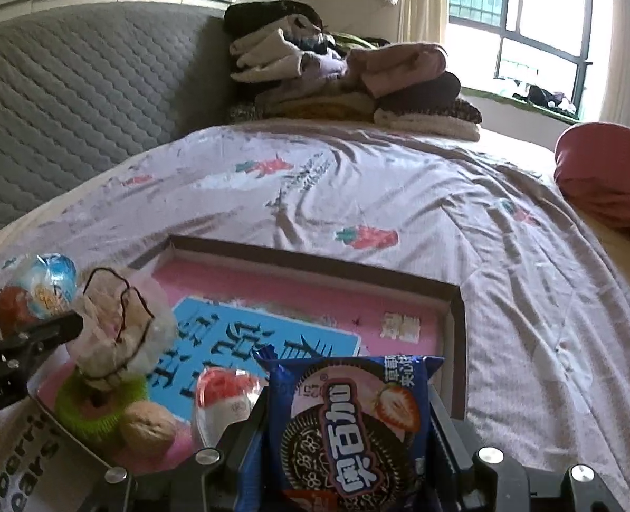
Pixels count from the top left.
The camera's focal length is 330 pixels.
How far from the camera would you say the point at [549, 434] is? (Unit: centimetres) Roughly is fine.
I'd say 15 centimetres.
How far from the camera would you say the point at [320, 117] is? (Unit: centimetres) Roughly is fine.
I'd say 114 centimetres.
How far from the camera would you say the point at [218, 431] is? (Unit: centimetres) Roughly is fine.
I'd say 12 centimetres.
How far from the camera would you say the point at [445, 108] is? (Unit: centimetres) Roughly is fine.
I'd say 100 centimetres.
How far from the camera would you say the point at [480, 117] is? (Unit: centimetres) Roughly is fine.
I'd say 102 centimetres.
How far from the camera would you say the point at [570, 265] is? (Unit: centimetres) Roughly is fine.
I'd say 33 centimetres.
